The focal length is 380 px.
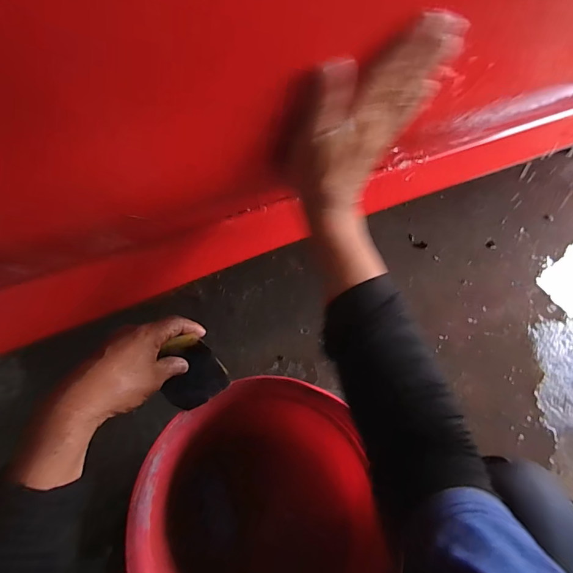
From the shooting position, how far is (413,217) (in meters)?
1.106

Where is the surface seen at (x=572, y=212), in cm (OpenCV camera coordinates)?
(88.7, -23.0, 119.1)

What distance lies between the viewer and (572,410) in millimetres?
887

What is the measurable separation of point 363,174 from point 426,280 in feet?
2.495

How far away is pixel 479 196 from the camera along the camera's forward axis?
116.7 cm

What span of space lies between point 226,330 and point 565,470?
0.799m

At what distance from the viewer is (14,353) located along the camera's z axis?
2.604 feet

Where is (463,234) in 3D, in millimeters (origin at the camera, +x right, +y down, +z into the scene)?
(507, -148, 1098)

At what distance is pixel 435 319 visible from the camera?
3.219ft

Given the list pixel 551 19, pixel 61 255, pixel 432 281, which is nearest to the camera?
pixel 61 255

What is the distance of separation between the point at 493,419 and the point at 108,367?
0.845 meters

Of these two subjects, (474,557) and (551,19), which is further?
(551,19)

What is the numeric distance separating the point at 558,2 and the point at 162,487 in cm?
264.5

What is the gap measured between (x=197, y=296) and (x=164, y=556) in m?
0.545

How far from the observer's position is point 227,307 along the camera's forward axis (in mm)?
928

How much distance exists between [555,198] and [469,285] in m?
0.482

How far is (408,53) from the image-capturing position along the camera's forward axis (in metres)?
0.284

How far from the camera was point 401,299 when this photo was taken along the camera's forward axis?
0.322 m

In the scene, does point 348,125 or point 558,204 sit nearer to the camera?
point 348,125

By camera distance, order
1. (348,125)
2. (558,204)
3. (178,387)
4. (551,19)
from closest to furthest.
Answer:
(348,125) < (178,387) < (558,204) < (551,19)

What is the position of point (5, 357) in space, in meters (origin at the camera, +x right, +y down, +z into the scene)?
(-0.576, 0.146, 0.786)

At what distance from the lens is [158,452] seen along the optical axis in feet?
1.483

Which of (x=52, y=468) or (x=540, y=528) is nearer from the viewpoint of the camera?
(x=52, y=468)
